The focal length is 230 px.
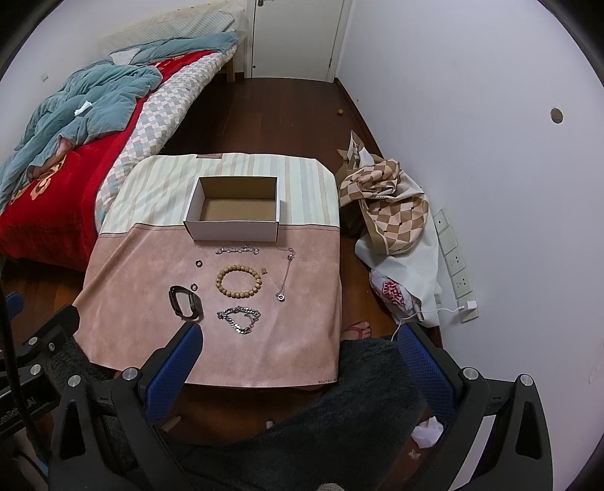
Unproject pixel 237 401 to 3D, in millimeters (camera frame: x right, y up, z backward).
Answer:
(-220, -504, -677)

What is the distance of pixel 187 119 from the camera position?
4.498 feet

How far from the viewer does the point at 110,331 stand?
0.33 m

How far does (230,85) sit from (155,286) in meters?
2.19

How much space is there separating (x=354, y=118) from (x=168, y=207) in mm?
1682

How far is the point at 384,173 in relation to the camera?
0.83m

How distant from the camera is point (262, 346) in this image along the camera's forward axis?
376 millimetres

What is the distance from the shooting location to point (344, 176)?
0.97m

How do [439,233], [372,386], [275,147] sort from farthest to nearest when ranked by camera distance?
[275,147] → [439,233] → [372,386]

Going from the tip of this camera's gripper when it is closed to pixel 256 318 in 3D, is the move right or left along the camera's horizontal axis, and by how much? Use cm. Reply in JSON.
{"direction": "left", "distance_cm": 8.0}

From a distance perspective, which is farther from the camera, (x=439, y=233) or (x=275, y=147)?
(x=275, y=147)

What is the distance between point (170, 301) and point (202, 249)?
0.409ft

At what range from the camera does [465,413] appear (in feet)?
0.15

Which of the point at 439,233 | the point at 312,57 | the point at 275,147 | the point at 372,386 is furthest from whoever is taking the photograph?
the point at 312,57

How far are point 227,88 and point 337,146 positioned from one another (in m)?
1.30

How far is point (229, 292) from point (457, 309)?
0.79 meters

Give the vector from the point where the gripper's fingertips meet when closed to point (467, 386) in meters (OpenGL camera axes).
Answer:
(0.057, -0.009, 0.073)

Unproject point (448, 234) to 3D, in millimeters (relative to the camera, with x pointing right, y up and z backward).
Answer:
(568, 84, -767)

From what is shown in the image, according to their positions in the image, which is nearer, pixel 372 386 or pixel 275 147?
pixel 372 386

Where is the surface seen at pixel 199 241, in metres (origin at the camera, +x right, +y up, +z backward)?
(-0.212, 0.030, -0.454)

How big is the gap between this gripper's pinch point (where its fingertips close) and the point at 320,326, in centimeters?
29.5

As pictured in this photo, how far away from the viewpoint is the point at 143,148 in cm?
57.5

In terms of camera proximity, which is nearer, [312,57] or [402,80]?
[402,80]

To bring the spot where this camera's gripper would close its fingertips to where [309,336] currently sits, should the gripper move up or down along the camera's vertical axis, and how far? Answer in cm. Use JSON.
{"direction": "down", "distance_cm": 10.5}

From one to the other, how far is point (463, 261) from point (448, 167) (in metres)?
0.37

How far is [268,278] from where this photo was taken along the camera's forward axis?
1.436ft

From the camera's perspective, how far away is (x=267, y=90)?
1704mm
